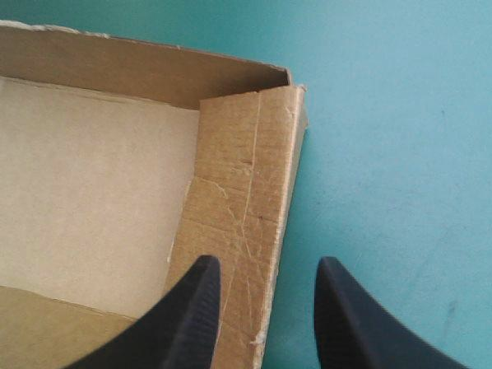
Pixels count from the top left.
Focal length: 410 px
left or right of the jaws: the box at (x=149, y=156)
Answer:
left
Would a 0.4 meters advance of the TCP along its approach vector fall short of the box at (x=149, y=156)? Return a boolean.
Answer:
false
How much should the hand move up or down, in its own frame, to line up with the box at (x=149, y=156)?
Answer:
down: 0.025 meters
